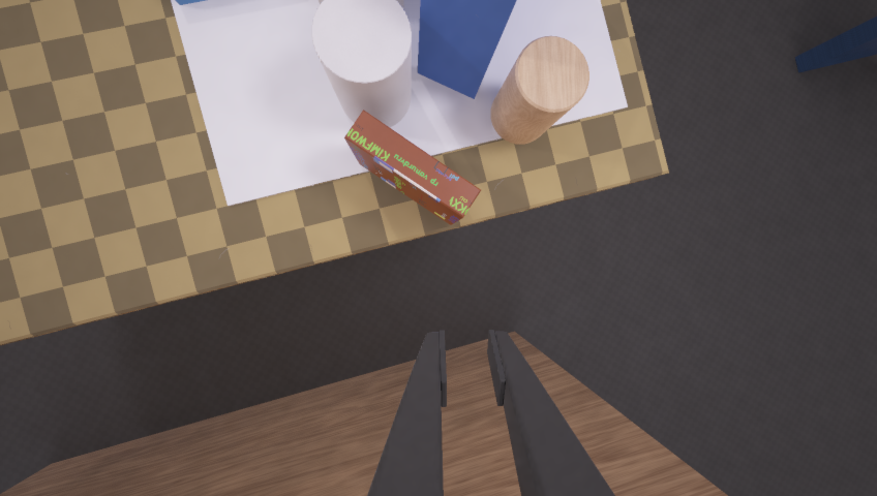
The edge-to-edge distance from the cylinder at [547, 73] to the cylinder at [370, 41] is 5.7 centimetres.
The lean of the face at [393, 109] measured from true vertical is 0°.
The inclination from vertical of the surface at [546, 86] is 90°.
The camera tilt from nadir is 5°.
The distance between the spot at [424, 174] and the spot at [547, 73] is 8.8 centimetres.
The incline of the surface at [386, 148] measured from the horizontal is 0°.
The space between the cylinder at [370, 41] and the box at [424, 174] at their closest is 0.9 centimetres.
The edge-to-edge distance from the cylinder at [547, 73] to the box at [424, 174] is 5.5 centimetres.
